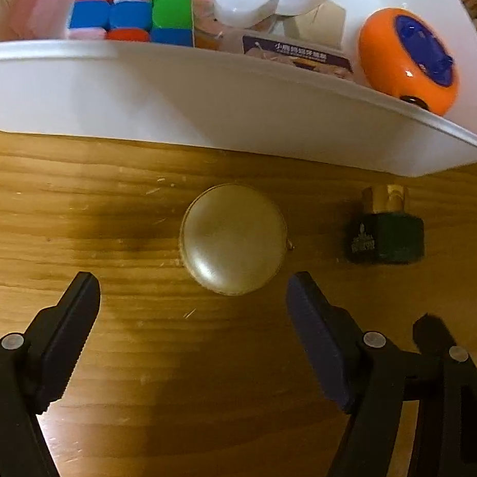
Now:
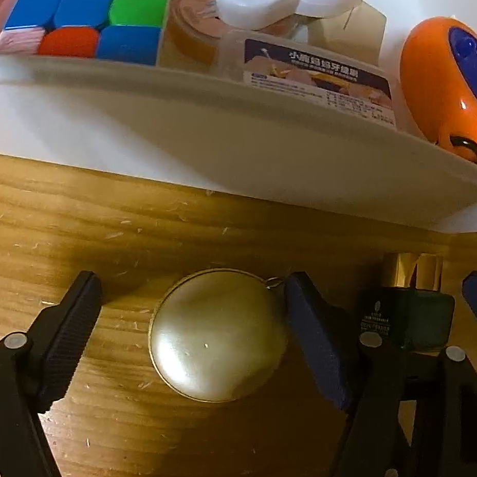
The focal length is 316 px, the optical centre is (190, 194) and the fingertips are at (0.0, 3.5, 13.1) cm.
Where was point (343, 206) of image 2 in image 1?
[327, 156]
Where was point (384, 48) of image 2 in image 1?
[345, 34]
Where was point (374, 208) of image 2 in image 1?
[352, 157]
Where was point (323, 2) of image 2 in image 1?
[295, 3]
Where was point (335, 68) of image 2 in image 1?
[309, 53]
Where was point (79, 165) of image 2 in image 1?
[119, 137]
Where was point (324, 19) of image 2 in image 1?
[296, 16]
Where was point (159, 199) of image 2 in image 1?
[184, 160]
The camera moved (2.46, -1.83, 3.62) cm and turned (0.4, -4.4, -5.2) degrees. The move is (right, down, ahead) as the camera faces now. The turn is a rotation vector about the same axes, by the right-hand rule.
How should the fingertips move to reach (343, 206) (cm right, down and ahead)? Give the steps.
Same point in image 1: (327, 156)
Lens distortion: too large to triangulate
Estimated depth: about 11.7 cm
Right of the camera: about 6.2 cm
Down from the camera: about 0.5 cm
Offset = (right, down, depth) - fingertips = (6.2, 0.5, 11.7) - (0.0, 3.5, 13.1) = (6.2, -3.0, -1.4) cm
Between the fingers? no
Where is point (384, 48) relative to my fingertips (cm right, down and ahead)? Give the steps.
Same point in image 1: (345, 34)
Lens distortion: too large to triangulate
Estimated depth: about 13.0 cm
Right of the camera: about 10.2 cm
Down from the camera: about -7.7 cm
Offset = (right, down, depth) - fingertips = (10.2, -7.7, 13.0) - (0.0, 3.5, 13.1) = (10.2, -11.2, -0.1) cm
Between the fingers? no
